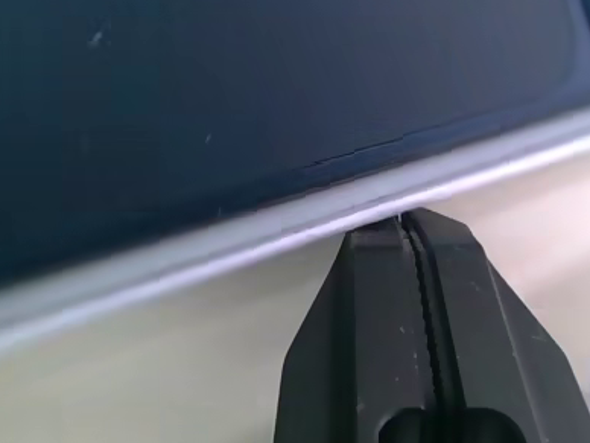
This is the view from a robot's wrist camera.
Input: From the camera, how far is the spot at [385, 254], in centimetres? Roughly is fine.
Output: The depth is 7 centimetres.
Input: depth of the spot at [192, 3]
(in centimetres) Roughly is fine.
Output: About 8 centimetres.
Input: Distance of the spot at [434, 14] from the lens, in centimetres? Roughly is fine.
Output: That's 9 centimetres.
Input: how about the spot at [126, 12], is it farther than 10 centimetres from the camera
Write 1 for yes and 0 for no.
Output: 0
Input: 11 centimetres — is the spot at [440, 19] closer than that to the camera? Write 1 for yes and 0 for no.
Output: 1
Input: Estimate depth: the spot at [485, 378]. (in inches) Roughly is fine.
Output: Depth: 2 inches.
